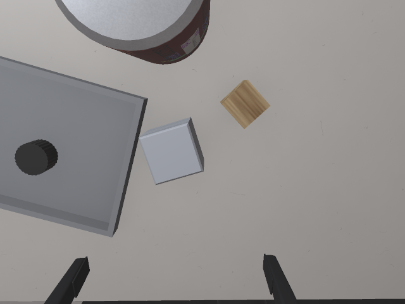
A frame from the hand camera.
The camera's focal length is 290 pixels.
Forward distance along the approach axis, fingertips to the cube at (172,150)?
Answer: Around 7.7 centimeters.
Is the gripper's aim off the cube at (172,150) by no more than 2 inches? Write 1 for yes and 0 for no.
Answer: 1
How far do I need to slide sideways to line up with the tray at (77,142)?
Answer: 9.4 centimeters left.
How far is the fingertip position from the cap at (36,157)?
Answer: Around 15.9 centimeters.
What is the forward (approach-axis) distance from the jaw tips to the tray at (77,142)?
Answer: Around 11.5 centimeters.
